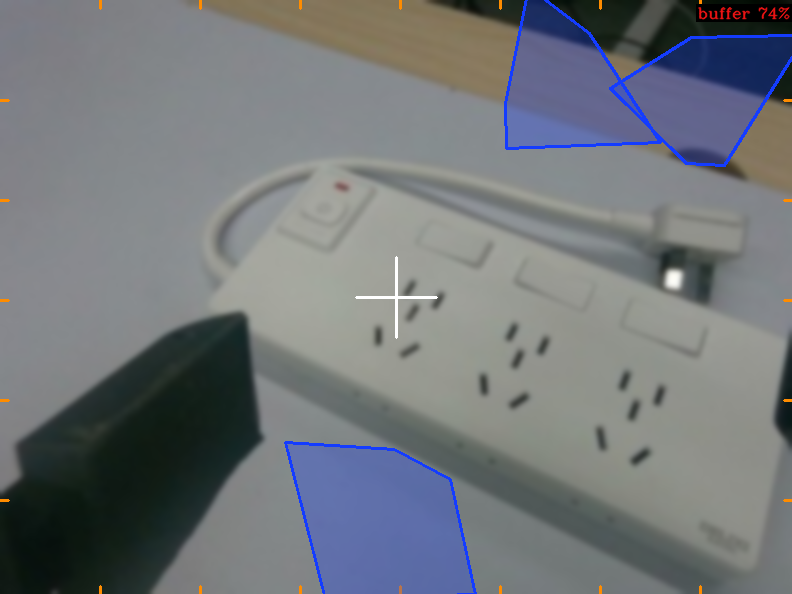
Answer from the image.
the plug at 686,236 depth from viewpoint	212 mm
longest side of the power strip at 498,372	211 mm
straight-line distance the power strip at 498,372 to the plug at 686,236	93 mm
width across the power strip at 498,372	88 mm
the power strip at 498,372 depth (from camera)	194 mm
